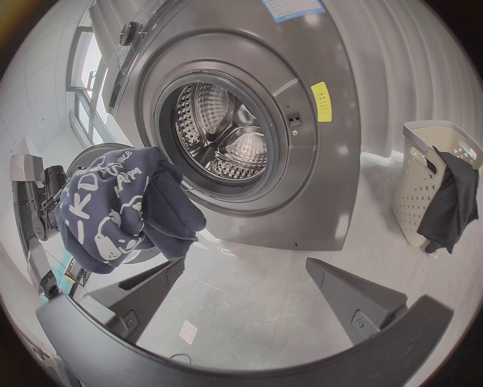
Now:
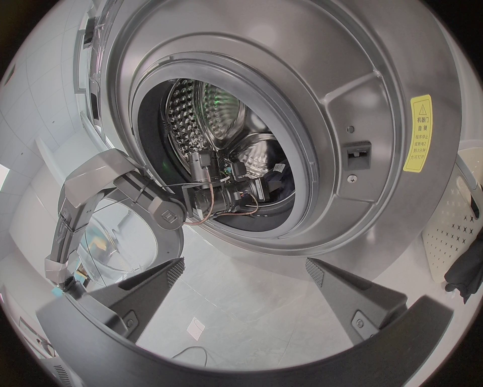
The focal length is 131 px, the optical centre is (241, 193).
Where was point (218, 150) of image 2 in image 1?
[210, 143]
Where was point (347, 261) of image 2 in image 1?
[315, 209]
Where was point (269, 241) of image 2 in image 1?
[253, 204]
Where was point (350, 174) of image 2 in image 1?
[293, 129]
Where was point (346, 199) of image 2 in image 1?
[296, 148]
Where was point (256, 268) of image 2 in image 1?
[245, 246]
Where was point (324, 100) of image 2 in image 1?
[274, 94]
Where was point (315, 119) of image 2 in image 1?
[271, 104]
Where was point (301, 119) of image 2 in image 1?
[264, 104]
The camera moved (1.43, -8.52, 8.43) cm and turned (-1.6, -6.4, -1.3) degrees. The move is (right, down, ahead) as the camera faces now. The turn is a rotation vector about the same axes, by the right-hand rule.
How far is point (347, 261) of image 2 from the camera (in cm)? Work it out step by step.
Same point in image 1: (315, 209)
Lens distortion: too large to triangulate
Depth by eye ≈ 17.3 cm
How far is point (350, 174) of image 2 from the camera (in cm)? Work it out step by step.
Same point in image 1: (293, 129)
Lens distortion: too large to triangulate
Depth by eye ≈ 8.7 cm
